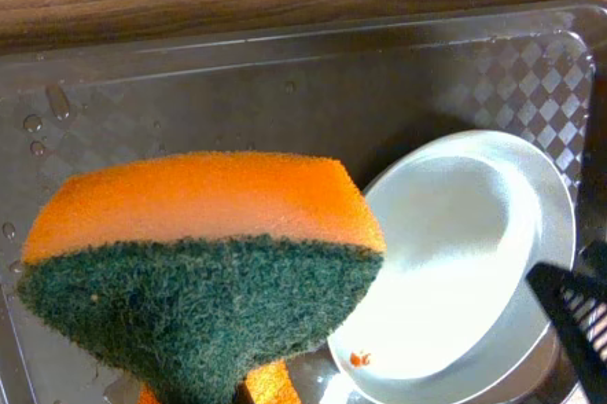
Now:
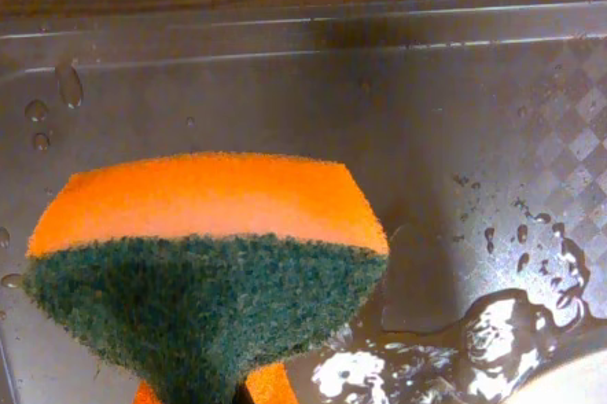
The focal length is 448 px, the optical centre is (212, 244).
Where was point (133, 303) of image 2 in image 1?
on the gripper
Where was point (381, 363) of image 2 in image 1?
hidden
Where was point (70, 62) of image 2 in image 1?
[58, 83]
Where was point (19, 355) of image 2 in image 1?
[29, 330]
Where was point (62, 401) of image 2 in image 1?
[67, 368]
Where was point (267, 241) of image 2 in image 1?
moved
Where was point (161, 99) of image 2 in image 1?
[134, 108]
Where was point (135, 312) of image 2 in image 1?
on the gripper
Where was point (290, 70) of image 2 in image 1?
[233, 80]
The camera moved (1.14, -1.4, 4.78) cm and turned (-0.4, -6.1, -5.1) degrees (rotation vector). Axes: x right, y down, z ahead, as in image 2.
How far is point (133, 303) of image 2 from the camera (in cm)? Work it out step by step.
Same point in image 1: it moves with the camera, so can't triangulate
Depth by eye ≈ 7.1 cm
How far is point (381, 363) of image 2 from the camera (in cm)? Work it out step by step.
Same point in image 1: hidden, so can't triangulate
Depth by eye ≈ 23.3 cm
